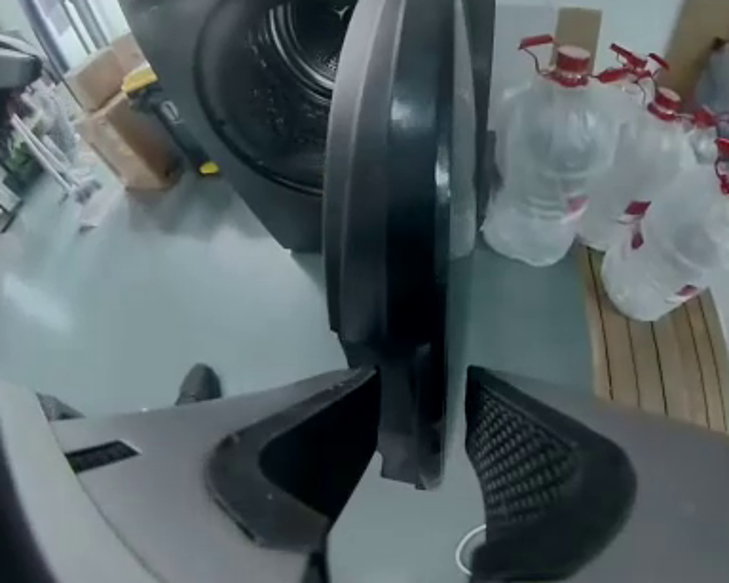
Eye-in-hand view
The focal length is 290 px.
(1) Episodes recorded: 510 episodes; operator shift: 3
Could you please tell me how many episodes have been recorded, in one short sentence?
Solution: So far, 510 episodes have been recorded.
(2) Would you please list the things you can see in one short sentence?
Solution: I can see a dark machine with a round door, clear plastic bottles with red caps, cardboard boxes, a slatted wooden platform, a dark shoe and parts of the gripper.
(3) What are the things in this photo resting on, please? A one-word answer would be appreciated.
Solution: Floor
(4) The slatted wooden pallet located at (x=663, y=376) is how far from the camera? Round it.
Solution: 22 inches.
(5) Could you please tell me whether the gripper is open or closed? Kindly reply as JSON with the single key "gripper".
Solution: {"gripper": "open"}
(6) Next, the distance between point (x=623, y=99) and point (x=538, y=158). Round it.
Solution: 11 inches.
